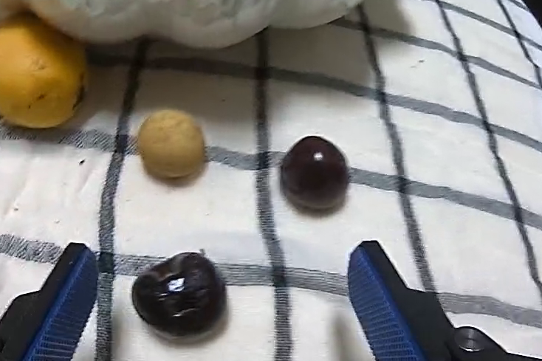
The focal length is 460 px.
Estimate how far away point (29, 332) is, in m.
0.077
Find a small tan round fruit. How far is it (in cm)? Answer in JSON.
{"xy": [171, 148], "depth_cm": 17.0}
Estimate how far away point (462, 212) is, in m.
0.179
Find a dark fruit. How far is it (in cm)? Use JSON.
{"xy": [179, 294], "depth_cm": 13.3}
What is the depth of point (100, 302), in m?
0.148
